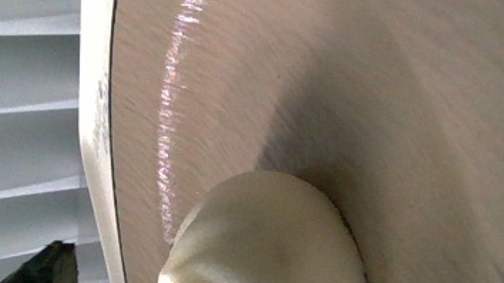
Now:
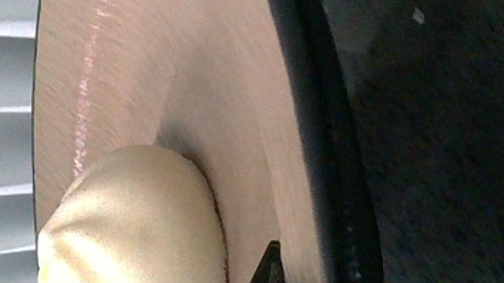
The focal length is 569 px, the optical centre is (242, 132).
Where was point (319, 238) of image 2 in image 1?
on the gripper
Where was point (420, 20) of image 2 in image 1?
out of view
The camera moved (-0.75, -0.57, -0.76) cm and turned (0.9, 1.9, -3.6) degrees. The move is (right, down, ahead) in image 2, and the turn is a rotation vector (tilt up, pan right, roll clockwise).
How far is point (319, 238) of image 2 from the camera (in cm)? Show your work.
Same point in image 1: it moves with the camera, so can't triangulate
Depth ~ 6.1 cm
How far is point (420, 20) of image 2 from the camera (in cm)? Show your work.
Same point in image 1: out of view, so can't triangulate
Depth ~ 15.1 cm
